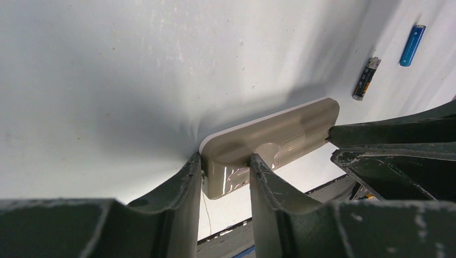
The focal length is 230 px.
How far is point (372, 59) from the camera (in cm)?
21.6
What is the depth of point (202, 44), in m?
0.114
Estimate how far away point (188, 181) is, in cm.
9.8
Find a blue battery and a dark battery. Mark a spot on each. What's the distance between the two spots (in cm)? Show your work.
Blue battery: at (418, 29), depth ≈ 23.7 cm
Dark battery: at (374, 61), depth ≈ 21.6 cm
Offset across the image ≈ 7.1 cm
Depth offset = 23.7 - 21.6 = 2.1 cm
Total distance = √(offset across the image² + depth offset²) = √(7.1² + 2.1²) = 7.4 cm
